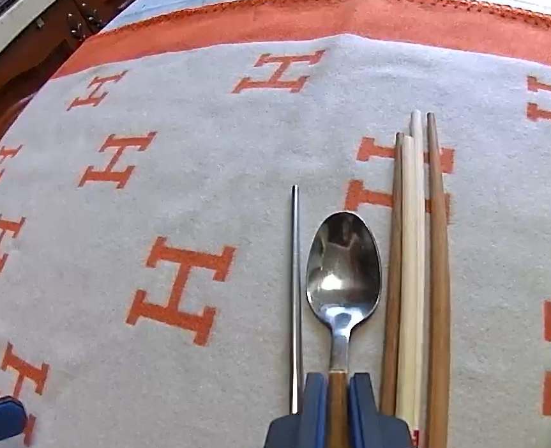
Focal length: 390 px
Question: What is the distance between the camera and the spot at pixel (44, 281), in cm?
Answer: 19.5 centimeters

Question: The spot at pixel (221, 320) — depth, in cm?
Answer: 15.2 centimeters

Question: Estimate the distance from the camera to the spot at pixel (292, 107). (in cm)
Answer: 21.3 centimeters

